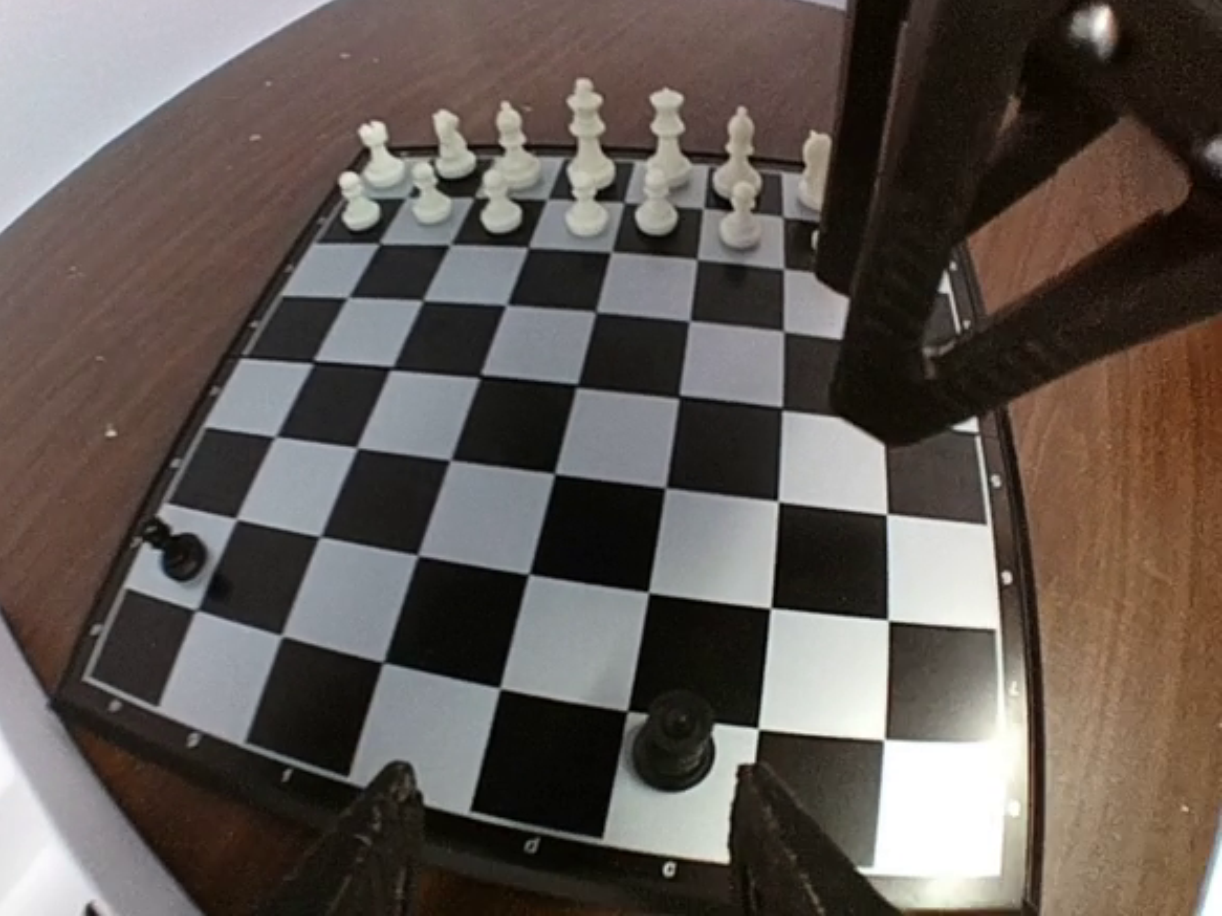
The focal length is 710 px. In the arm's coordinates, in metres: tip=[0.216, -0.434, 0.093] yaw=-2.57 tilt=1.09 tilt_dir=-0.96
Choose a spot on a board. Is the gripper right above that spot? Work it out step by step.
Board: at (520, 485)
Where the gripper would land: (599, 836)
Gap right in the image ≈ -0.021 m
Gap up in the image ≈ 0.095 m
Image right, in the arm's axes = (cos(yaw), sin(yaw)) = (cos(-2.57), sin(-2.57)) = (-0.841, -0.541)
Image up, in the arm's axes = (-sin(yaw), cos(yaw)) = (0.541, -0.841)
Move = gap right × image right + gap up × image up = -0.021 × (-0.841, -0.541) + 0.095 × (0.541, -0.841) = (0.069, -0.069) m
New position = tip + move = (0.216, -0.434) + (0.069, -0.069) = (0.285, -0.503) m
Distance to move = √(0.069² + (-0.069)²) = 0.098 m
Lined up (within 0.02 m)? 0.098 ≥ 0.02, so no
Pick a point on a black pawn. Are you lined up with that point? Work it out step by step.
Black pawn: at (181, 550)
Where the gripper would land: (599, 836)
Gap right in the image ≈ -0.122 m
Gap up in the image ≈ 0.071 m
Image right, in the arm's axes = (cos(yaw), sin(yaw)) = (cos(-2.57), sin(-2.57)) = (-0.841, -0.541)
Image up, in the arm's axes = (-sin(yaw), cos(yaw)) = (0.541, -0.841)
Move = gap right × image right + gap up × image up = -0.122 × (-0.841, -0.541) + 0.071 × (0.541, -0.841) = (0.141, 0.006) m
New position = tip + move = (0.216, -0.434) + (0.141, 0.006) = (0.357, -0.428) m
Distance to move = √(0.141² + 0.006²) = 0.141 m
Lined up (within 0.02 m)? 0.141 ≥ 0.02, so no
